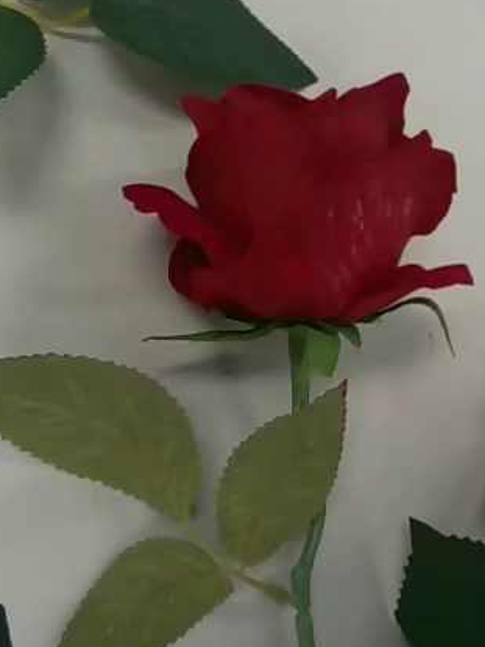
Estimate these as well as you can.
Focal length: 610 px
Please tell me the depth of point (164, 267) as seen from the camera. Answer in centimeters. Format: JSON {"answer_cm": 19.3}
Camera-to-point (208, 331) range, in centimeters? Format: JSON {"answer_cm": 19.4}
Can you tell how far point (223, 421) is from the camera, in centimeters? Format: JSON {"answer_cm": 19.4}
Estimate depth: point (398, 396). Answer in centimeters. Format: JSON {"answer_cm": 21.1}
